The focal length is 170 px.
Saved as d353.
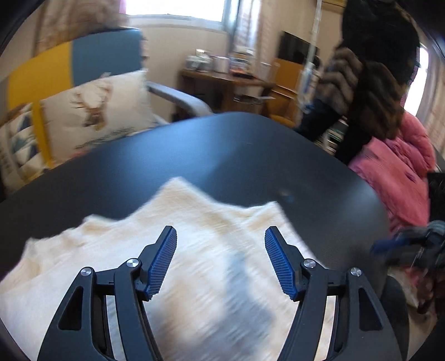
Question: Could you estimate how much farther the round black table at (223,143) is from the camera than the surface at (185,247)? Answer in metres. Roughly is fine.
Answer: 0.16

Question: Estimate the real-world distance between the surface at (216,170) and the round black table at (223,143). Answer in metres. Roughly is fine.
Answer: 0.09

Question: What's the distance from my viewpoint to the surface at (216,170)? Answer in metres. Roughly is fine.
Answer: 0.27

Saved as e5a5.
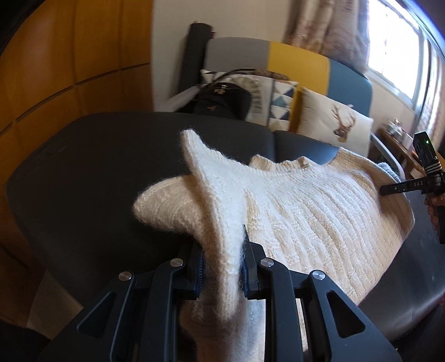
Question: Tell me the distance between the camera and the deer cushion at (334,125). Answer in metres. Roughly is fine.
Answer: 0.71

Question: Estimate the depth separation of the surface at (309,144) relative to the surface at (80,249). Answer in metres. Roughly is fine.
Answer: 0.26

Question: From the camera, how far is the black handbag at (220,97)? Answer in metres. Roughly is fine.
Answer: 0.73

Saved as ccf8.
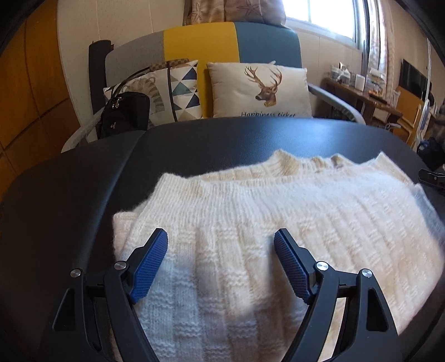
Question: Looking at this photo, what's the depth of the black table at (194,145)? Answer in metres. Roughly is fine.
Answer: 0.30

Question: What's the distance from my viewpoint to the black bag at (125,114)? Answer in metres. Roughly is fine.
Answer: 0.59

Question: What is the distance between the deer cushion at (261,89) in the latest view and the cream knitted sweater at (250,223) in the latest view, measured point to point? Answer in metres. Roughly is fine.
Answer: 0.71

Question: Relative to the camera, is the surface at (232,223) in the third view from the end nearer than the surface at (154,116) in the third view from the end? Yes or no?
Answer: yes

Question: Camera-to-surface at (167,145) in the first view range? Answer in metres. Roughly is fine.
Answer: 0.30

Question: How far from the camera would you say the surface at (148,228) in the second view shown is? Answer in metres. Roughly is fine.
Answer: 0.21

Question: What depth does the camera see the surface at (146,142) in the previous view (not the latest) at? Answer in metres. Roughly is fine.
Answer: 0.37

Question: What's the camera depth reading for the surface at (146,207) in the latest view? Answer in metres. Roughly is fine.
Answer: 0.15

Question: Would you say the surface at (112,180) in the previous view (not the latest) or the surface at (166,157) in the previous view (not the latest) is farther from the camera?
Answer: surface at (166,157) in the previous view (not the latest)

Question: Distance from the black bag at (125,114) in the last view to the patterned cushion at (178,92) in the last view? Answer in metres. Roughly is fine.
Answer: 0.24

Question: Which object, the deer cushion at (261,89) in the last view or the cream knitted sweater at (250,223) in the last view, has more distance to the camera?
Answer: deer cushion

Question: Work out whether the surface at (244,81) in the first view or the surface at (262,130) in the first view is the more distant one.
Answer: surface at (244,81) in the first view

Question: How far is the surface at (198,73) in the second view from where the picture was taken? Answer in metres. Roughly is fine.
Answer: 0.90

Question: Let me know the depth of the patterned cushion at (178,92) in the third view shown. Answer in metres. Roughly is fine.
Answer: 0.64

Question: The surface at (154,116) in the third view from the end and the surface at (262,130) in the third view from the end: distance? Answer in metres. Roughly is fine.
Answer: 0.54

